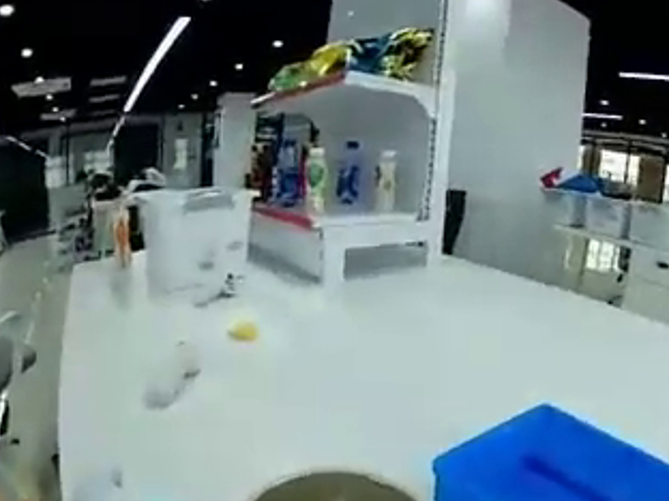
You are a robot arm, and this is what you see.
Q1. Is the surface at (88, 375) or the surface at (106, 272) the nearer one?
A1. surface at (88, 375)

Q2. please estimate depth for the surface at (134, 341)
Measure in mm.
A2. 813

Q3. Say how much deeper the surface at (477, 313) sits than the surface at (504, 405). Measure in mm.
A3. 377

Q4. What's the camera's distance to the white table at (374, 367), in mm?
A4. 686

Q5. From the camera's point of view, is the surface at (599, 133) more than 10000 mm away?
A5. no

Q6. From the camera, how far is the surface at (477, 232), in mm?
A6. 2830

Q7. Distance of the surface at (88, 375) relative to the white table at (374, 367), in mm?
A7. 492

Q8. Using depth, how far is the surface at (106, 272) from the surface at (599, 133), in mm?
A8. 6337

